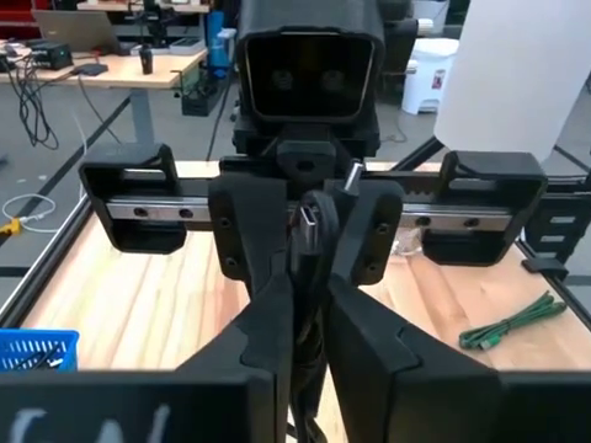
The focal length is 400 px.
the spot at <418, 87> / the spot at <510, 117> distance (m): 3.407
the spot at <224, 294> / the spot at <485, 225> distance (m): 0.424
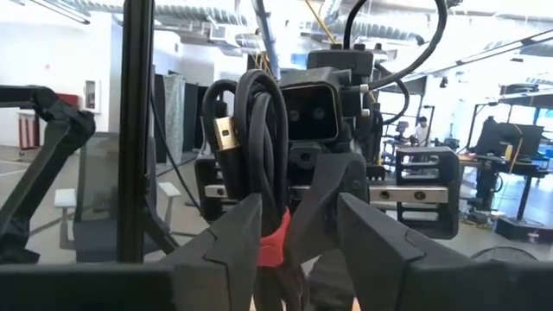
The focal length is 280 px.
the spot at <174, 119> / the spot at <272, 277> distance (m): 5.409
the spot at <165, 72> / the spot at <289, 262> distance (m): 5.832
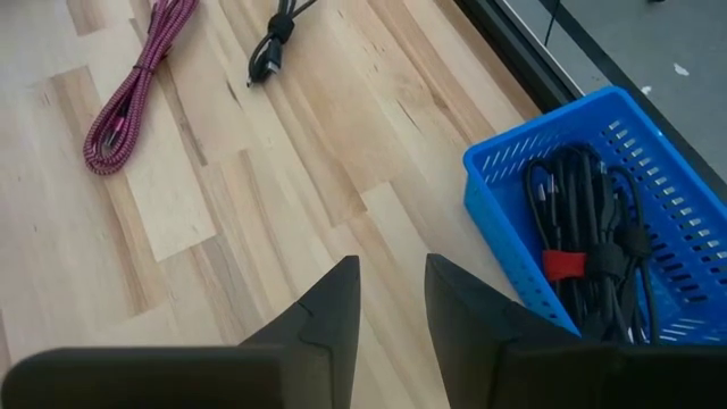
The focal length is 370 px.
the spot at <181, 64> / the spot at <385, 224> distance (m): 0.205
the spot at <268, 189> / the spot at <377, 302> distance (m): 0.107
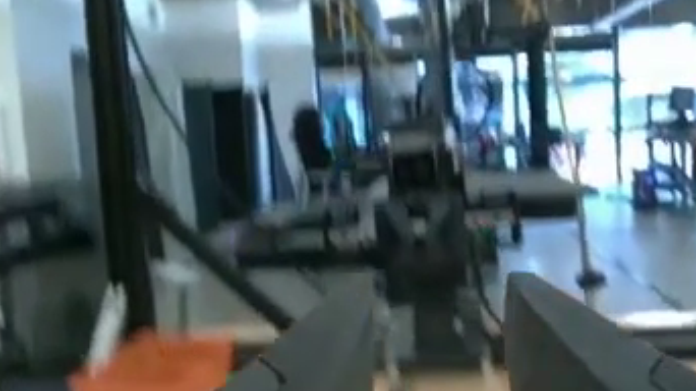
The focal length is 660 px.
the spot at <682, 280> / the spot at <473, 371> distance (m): 4.164
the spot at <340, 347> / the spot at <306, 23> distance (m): 5.449
